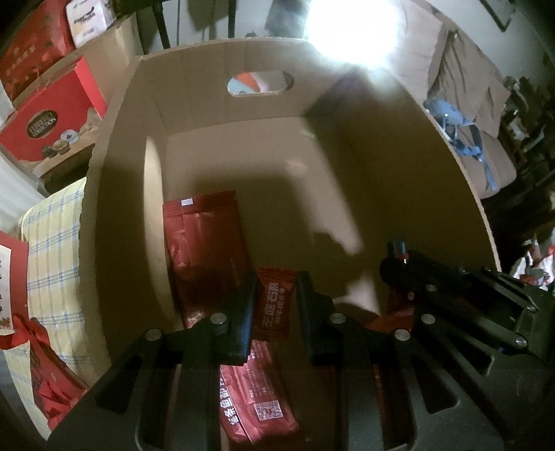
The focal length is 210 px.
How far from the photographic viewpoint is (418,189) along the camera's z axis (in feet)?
0.50

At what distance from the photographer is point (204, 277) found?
5.95 inches

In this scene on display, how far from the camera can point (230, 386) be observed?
126mm

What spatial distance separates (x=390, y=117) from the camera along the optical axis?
0.526 feet

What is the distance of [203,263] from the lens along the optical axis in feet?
0.51

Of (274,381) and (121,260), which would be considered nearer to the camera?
(121,260)

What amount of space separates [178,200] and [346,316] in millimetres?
154

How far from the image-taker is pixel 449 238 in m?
0.13

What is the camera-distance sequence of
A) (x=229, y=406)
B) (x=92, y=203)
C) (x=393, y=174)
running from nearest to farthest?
1. (x=92, y=203)
2. (x=229, y=406)
3. (x=393, y=174)

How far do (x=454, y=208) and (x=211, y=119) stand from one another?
244 millimetres

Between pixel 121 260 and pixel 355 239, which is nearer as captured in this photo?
pixel 121 260

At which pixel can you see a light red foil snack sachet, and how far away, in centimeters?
(272, 305), 10.6 centimeters

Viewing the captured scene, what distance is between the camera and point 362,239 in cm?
19.6

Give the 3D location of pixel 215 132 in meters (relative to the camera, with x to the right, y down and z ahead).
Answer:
(-0.066, -0.102, 0.213)

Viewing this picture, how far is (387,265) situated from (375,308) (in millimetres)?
74

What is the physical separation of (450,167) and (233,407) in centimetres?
24.4

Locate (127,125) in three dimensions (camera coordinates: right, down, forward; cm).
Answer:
(-9.3, -6.4, 10.0)

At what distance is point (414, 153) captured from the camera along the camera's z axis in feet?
0.48
